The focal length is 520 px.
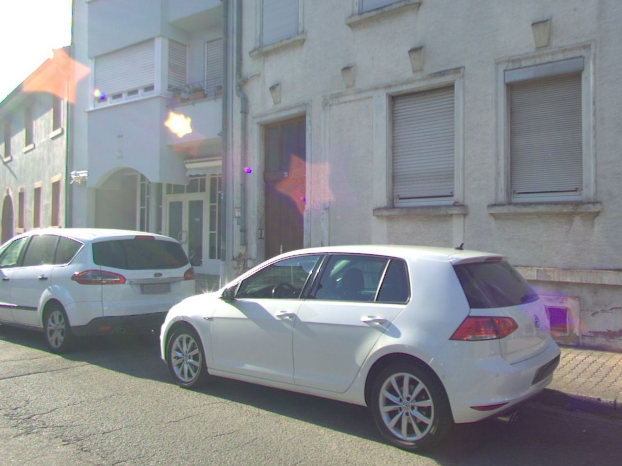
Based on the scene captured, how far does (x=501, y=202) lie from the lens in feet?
22.7

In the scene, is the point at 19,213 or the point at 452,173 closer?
the point at 452,173

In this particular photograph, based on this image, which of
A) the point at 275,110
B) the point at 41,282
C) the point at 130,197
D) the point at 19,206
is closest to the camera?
the point at 41,282

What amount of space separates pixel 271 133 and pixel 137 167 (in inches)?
193

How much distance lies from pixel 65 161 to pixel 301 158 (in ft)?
31.5

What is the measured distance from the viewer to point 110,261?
6.97 m

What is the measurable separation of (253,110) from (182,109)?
2313 mm

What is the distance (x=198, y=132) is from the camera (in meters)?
11.6

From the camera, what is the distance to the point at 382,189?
27.3ft

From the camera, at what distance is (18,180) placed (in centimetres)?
2164

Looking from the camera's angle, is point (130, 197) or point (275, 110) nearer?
point (275, 110)

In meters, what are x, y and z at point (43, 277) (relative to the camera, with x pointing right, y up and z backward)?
(-3.55, -0.57, -7.38)

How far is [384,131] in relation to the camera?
8318 millimetres

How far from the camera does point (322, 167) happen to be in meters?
9.18

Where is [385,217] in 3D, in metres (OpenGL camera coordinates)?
(1.19, 0.24, -8.32)

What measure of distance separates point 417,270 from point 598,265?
3.45m

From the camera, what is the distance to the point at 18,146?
71.2 feet

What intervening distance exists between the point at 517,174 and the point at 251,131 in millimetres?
5419

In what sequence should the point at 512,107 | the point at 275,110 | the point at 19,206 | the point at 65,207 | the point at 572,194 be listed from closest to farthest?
the point at 572,194
the point at 512,107
the point at 275,110
the point at 65,207
the point at 19,206

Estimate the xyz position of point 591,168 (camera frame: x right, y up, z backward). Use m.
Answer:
(3.48, 0.78, -6.19)

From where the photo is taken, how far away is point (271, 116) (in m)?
10.2

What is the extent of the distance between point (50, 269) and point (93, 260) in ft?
2.66

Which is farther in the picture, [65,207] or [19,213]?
[19,213]
